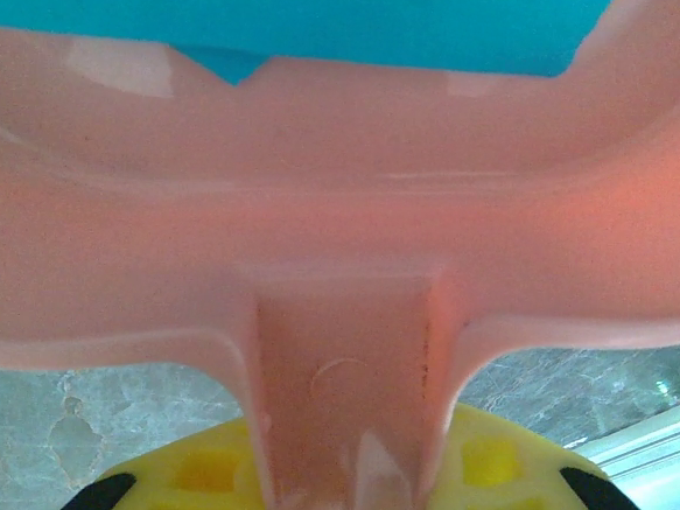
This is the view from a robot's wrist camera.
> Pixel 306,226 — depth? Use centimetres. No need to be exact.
7 cm
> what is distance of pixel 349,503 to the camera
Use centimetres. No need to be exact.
7 cm
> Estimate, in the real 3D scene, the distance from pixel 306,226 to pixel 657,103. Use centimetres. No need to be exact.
6 cm
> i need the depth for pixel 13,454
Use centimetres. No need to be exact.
16 cm
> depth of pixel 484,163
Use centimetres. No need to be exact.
7 cm
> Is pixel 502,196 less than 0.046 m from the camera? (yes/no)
no
